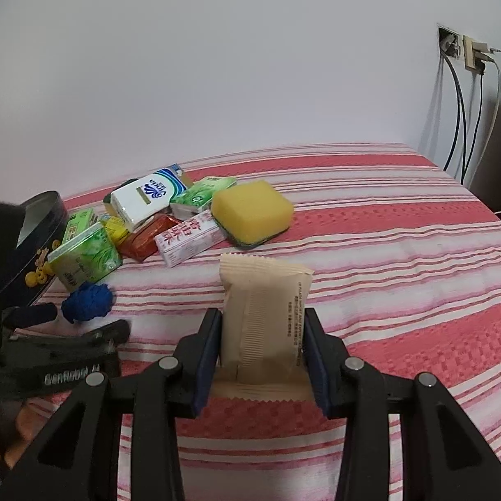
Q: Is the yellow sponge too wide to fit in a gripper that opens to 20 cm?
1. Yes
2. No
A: 2.
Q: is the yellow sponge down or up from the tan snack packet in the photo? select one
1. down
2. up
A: 2.
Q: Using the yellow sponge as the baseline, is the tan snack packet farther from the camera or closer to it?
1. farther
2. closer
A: 2.
